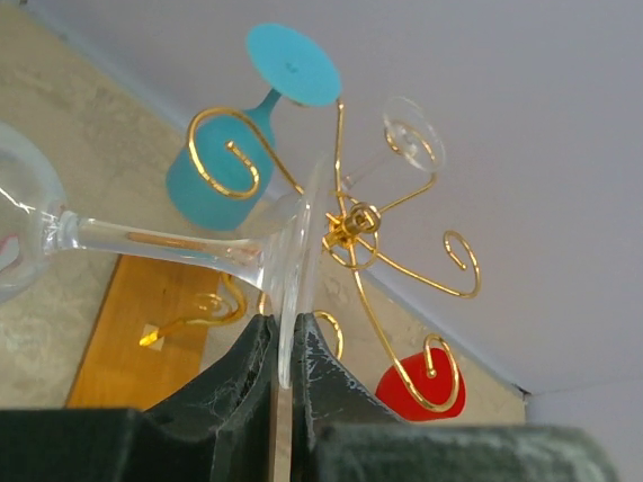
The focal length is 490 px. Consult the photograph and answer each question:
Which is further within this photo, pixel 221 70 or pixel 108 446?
pixel 221 70

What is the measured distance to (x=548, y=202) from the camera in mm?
642

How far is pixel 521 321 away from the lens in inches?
33.53

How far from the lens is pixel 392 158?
642mm

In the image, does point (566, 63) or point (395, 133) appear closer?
point (395, 133)

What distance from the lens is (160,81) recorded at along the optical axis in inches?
25.44

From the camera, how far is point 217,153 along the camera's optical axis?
395 mm

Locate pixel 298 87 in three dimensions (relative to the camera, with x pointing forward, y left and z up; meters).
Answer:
(0.335, 0.016, 0.106)

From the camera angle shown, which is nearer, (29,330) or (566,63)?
(29,330)

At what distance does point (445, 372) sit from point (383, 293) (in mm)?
253

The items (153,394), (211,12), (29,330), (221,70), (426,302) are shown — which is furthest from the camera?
(426,302)

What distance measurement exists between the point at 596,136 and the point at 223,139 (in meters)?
0.43

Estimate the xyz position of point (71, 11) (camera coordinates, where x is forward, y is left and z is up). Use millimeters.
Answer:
(597, 314, 287)

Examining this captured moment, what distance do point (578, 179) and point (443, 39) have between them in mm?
251

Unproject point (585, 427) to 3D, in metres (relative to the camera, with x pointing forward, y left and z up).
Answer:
(0.923, -0.503, -0.356)

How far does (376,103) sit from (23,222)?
0.51 m

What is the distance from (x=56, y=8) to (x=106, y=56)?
0.08 m

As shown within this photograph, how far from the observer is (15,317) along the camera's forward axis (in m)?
0.45

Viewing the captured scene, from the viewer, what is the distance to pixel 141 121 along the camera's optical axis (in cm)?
64.0

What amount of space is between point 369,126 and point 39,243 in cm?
52.2

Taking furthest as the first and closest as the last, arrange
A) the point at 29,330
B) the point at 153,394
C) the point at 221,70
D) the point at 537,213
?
the point at 537,213, the point at 221,70, the point at 153,394, the point at 29,330

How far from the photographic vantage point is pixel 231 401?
8.0 cm

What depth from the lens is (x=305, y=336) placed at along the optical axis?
118mm
